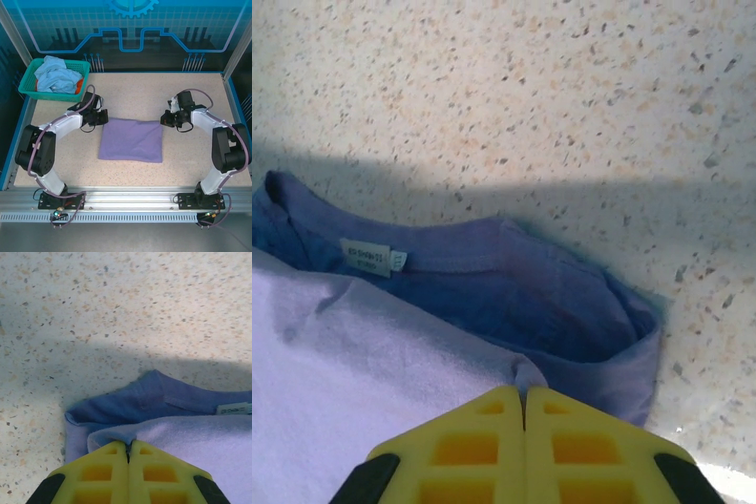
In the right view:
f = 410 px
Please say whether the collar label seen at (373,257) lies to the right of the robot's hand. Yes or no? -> No
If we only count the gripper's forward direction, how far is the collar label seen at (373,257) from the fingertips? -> That'd be 11.9 centimetres.
